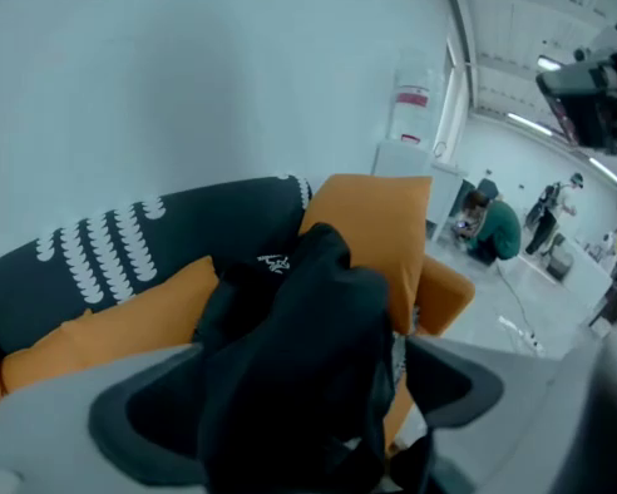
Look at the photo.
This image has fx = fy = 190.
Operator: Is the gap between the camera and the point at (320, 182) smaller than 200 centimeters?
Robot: yes
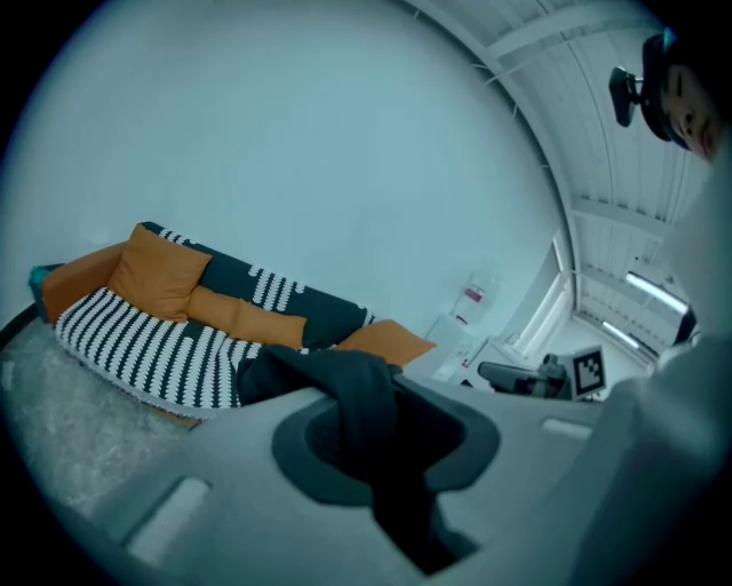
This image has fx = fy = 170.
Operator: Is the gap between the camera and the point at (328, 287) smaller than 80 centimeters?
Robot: no
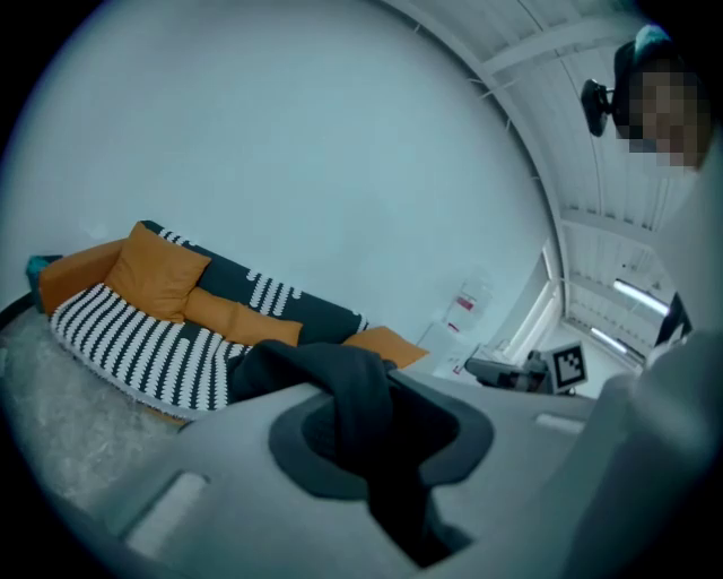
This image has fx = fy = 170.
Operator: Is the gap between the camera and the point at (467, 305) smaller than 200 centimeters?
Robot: yes
